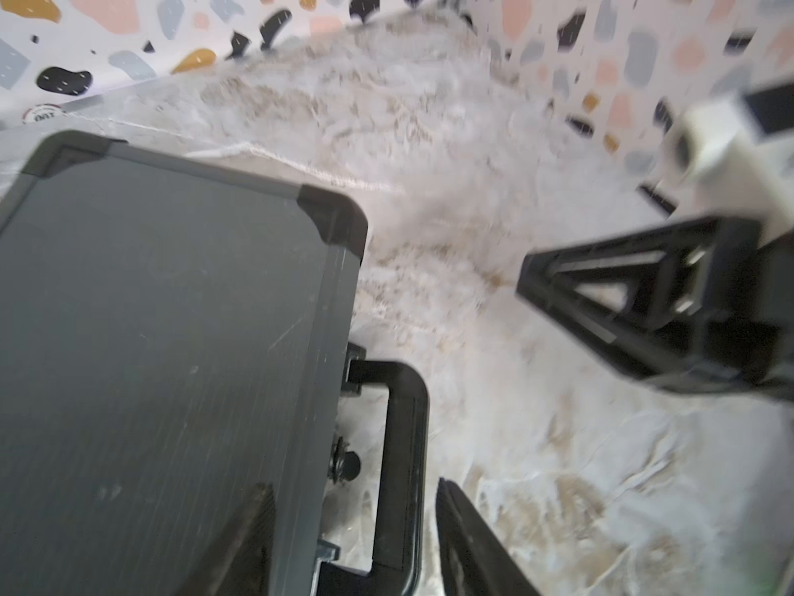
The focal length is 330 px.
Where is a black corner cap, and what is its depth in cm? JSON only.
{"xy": [334, 212], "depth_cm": 21.9}
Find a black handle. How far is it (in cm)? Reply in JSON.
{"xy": [397, 547], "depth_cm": 14.8}
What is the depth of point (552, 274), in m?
0.18
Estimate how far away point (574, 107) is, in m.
0.49
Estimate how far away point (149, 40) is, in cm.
37.0
